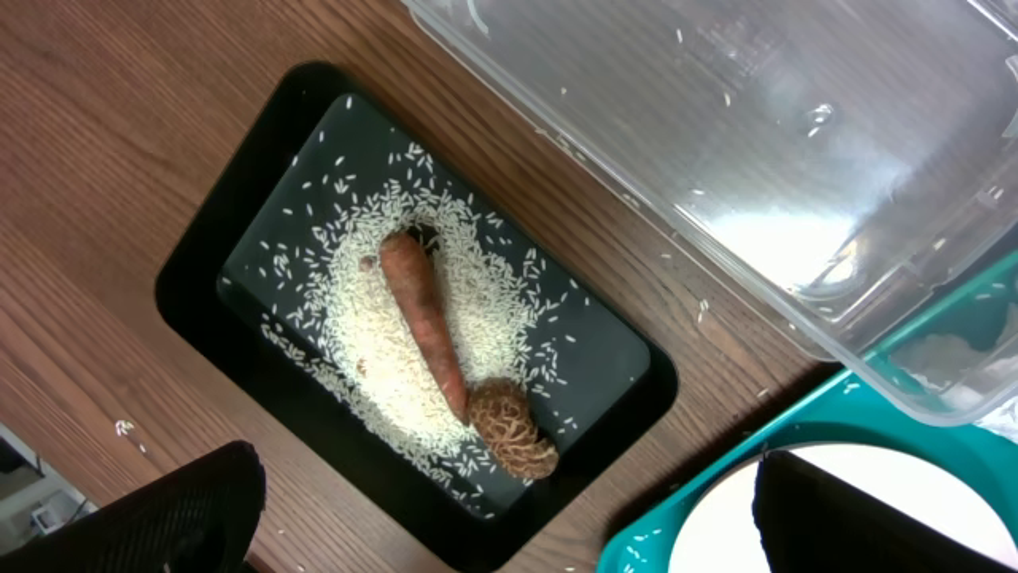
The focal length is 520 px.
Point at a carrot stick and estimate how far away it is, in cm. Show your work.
Pixel: (404, 261)
Opposite edges: (393, 234), (466, 423)
Size in the image = √((466 - 393)² + (423 - 234)²) = 203 px
Physical size ≈ 12.4 cm
Distance = focal length × physical size / size in the image = 520 × 12.4 / 203 = 31.8 cm
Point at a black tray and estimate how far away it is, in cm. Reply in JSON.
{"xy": [217, 300], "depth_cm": 34.6}
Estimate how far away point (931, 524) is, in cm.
29.5
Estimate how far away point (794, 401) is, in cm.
30.3
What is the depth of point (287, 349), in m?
0.345
